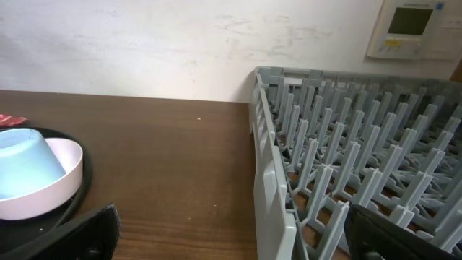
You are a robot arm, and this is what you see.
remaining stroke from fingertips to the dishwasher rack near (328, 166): 6 inches
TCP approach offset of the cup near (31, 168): 6 inches
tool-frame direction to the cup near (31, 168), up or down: down
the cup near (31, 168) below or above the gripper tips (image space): above
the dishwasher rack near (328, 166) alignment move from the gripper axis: right by 4 inches, down by 3 inches
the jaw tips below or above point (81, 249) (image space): above
